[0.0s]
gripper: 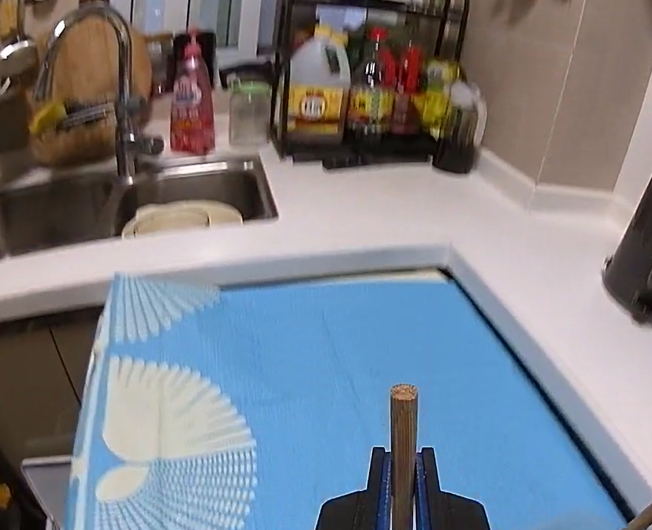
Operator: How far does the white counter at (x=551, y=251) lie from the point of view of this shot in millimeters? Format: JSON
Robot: {"value_mm": 654}
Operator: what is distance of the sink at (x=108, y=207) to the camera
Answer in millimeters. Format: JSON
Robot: {"value_mm": 799}
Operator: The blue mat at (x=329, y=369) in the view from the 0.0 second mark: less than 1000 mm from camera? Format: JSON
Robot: {"value": true}
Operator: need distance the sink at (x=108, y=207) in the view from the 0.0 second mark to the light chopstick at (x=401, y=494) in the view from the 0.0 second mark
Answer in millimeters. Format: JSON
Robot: {"value_mm": 837}
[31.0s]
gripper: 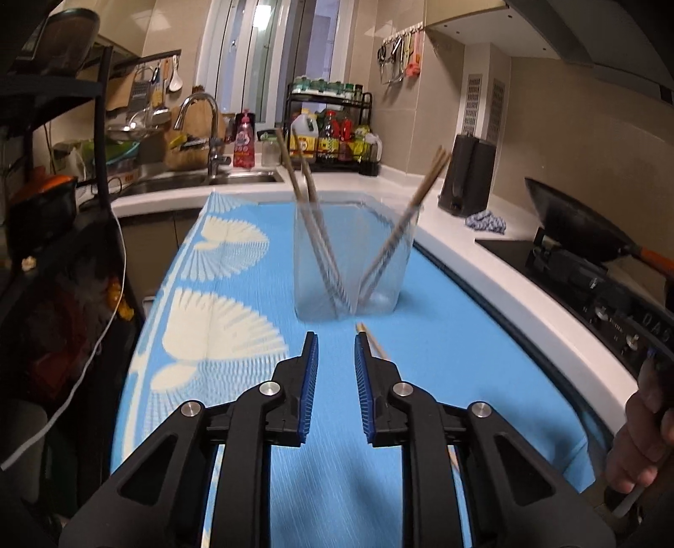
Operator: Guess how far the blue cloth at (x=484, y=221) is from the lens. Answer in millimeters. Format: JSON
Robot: {"value_mm": 600}
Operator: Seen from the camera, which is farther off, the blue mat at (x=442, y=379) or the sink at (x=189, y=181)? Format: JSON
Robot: {"value": "sink"}
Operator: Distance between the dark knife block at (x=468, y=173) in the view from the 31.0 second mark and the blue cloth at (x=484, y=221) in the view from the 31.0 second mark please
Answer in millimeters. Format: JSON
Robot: {"value_mm": 139}
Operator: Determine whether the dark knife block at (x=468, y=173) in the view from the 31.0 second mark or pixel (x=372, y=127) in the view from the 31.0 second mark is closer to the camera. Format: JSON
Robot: {"value": "dark knife block at (x=468, y=173) in the view from the 31.0 second mark"}
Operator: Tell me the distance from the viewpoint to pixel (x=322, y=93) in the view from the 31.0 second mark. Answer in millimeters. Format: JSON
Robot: {"value_mm": 945}
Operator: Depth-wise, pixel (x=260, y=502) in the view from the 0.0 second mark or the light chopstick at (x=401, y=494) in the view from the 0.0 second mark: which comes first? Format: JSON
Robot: {"value": "light chopstick at (x=401, y=494) in the view from the 0.0 second mark"}
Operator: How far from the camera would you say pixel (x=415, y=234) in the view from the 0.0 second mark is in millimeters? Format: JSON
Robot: {"value_mm": 656}
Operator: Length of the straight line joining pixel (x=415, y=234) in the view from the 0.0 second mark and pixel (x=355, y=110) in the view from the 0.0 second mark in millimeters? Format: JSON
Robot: {"value_mm": 391}
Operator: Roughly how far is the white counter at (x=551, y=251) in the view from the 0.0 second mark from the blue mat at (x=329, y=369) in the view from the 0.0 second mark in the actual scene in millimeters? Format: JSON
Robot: {"value_mm": 419}
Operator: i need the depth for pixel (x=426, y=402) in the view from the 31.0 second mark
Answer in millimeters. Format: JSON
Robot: {"value_mm": 69}
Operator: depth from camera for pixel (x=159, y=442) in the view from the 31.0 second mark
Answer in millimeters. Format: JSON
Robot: {"value_mm": 47}
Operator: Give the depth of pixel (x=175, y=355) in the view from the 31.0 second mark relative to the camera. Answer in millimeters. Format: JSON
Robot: {"value_mm": 230}
